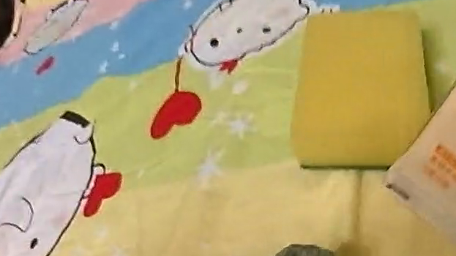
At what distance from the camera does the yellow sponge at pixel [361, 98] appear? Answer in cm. Approximately 20.3 cm.
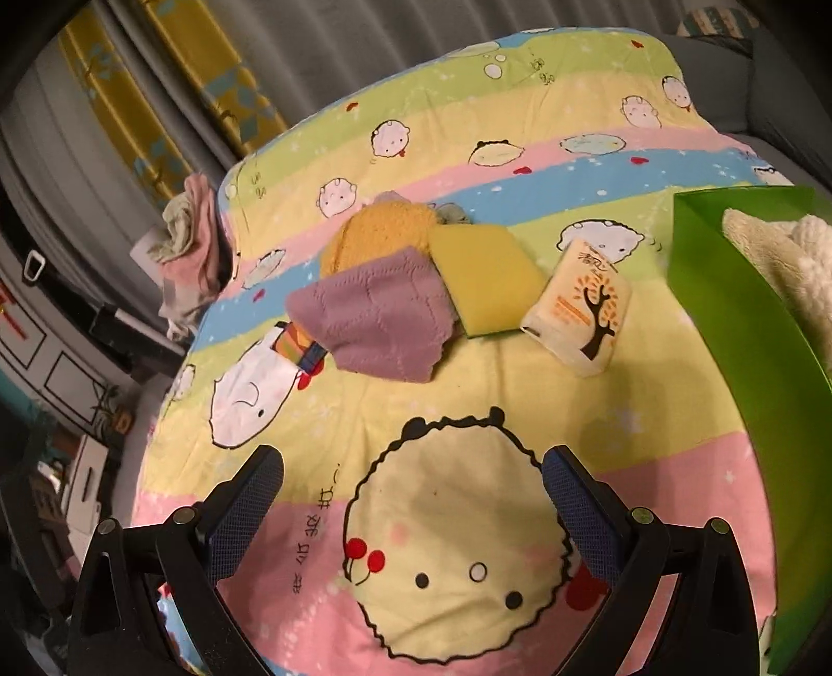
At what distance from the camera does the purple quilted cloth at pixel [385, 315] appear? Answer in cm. Approximately 21.5 cm.
